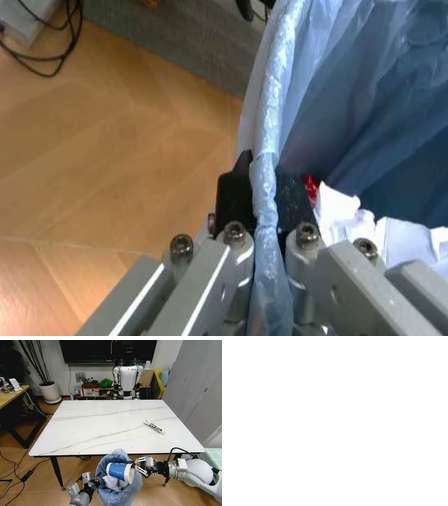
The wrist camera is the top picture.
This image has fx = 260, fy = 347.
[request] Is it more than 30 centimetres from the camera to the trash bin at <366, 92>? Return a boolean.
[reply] false
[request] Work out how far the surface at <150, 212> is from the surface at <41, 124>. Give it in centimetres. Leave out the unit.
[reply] 36.8
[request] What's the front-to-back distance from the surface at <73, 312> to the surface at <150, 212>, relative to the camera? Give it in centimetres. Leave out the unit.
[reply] 17.4
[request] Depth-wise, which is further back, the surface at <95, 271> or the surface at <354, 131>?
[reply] surface at <95, 271>
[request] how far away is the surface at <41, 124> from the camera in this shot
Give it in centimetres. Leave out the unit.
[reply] 78.4
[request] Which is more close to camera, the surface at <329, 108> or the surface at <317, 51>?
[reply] surface at <317, 51>
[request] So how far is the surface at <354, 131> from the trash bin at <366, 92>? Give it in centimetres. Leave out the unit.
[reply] 2.9
